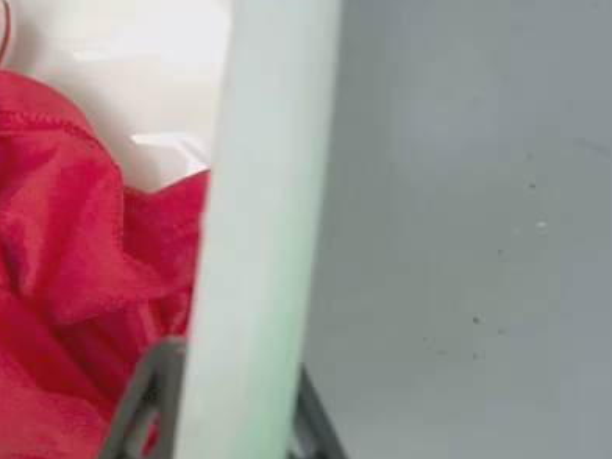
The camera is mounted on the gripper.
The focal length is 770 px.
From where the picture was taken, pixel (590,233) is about 24.1 cm away.
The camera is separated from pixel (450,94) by 24.5 cm.
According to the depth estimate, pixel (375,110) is 24.6 cm from the camera.
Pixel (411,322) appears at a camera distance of 24.7 cm.
